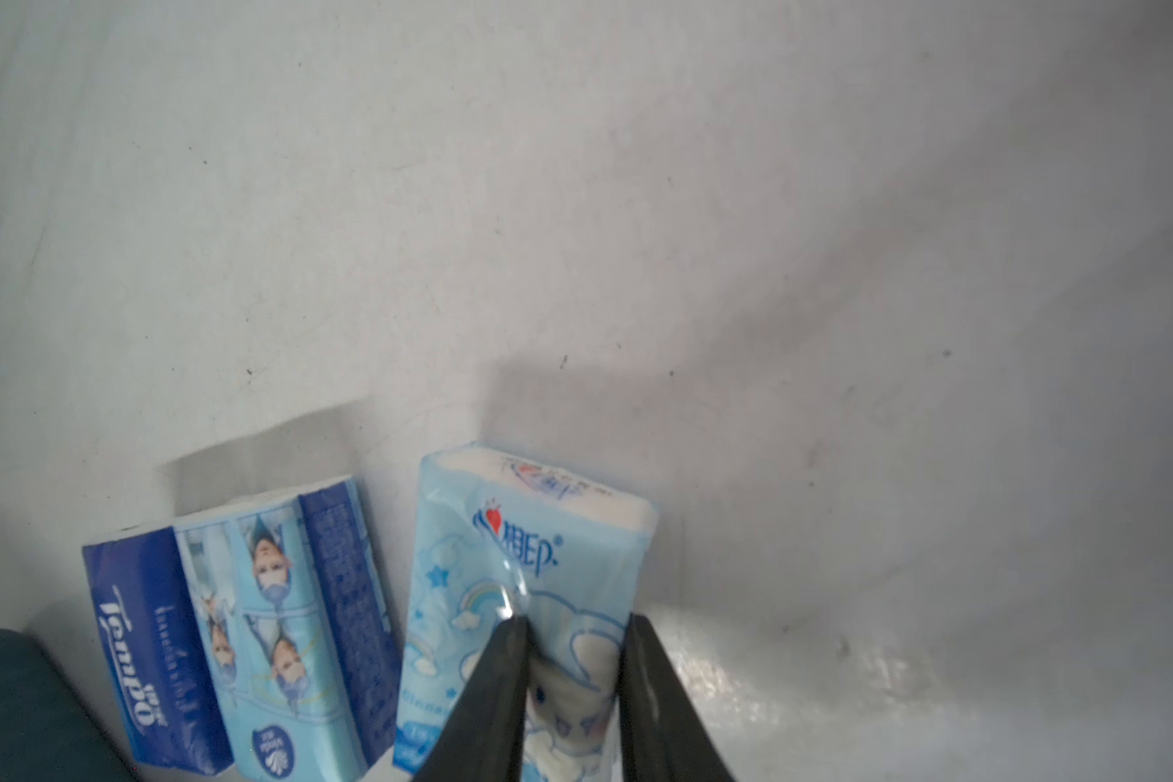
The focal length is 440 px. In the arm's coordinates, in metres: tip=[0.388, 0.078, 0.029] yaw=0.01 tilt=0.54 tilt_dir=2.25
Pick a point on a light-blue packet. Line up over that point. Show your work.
Light-blue packet: at (532, 541)
Where the gripper would land: (574, 640)
Offset right in the image ≈ -0.004 m
Offset up in the image ≈ 0.025 m
Image right, in the arm's axes = (cos(yaw), sin(yaw)) = (cos(0.01), sin(0.01)) = (1.000, 0.010)
Image up, in the arm's axes = (-sin(yaw), cos(yaw)) = (-0.010, 1.000)
Move = offset right × image right + offset up × image up = -0.004 × (1.000, 0.010) + 0.025 × (-0.010, 1.000) = (-0.004, 0.025) m
Target = tip + move = (0.388, 0.078) + (-0.004, 0.025) = (0.384, 0.103) m
Length of the move = √((-0.004)² + 0.025²) = 0.025 m
Lined up before the move (within 0.02 m)? 0.025 ≥ 0.02, so no
